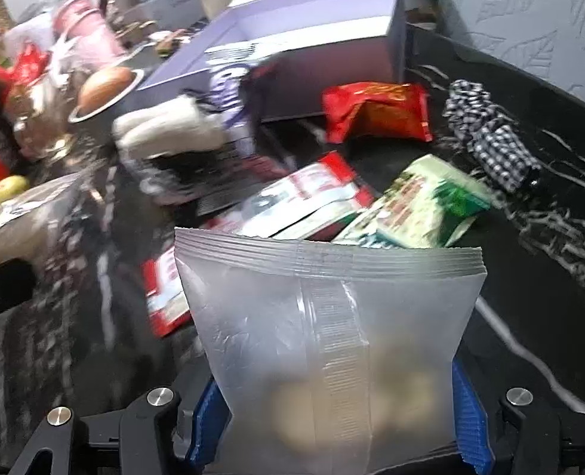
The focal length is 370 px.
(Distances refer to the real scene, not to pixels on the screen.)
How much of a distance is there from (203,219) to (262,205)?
1.95 inches

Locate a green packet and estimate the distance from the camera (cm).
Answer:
[419,200], 17.0 cm

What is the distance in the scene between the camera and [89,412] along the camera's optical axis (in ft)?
0.557

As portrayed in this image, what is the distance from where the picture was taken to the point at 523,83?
226 mm

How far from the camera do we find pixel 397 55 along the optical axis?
259 millimetres

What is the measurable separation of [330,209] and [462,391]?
124mm

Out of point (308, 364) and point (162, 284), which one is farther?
point (162, 284)

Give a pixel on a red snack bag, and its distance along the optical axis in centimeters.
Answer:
(377, 111), 21.2 centimeters

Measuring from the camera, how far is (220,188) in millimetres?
224

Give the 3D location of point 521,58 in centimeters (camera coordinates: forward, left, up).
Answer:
(41.5, -32.9, 26.5)

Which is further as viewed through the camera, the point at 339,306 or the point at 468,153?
the point at 468,153

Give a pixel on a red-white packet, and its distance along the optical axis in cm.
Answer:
(305, 200), 20.0 cm

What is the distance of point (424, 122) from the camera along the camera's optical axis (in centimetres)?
20.7

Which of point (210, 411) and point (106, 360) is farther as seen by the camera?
point (106, 360)

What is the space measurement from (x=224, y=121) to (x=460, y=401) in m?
0.195

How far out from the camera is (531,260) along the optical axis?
14.3cm

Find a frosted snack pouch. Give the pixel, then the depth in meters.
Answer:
(323, 344), 0.085 meters

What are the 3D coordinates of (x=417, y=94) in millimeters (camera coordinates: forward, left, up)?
(214, -79, 92)

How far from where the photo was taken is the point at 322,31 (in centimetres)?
39.1

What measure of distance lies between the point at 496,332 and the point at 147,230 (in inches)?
8.96

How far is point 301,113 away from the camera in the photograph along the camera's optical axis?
0.273 metres
